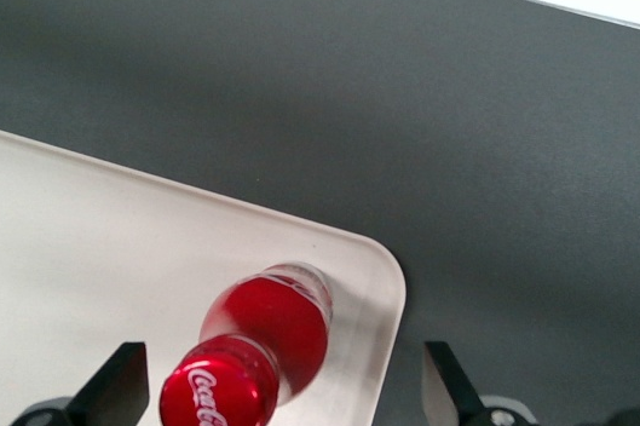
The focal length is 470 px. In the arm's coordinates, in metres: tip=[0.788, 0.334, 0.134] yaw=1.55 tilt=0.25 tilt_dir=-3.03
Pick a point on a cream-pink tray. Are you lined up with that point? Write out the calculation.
Cream-pink tray: at (62, 251)
Where the gripper would land: (279, 350)
Offset right in the picture ≈ -0.162 m
Offset up in the picture ≈ 0.034 m
Picture right, in the arm's axes = (cos(yaw), sin(yaw)) = (cos(1.55), sin(1.55)) = (0.021, 1.000)
Picture up, in the arm's axes = (-sin(yaw), cos(yaw)) = (-1.000, 0.021)
Move = offset right × picture right + offset up × picture up = -0.162 × (0.021, 1.000) + 0.034 × (-1.000, 0.021) = (-0.037, -0.161) m
Target = tip + move = (0.788, 0.334) + (-0.037, -0.161) = (0.751, 0.173) m
Length of the move = √((-0.037)² + (-0.161)²) = 0.165 m
Lined up (within 0.02 m)? 0.165 ≥ 0.02, so no
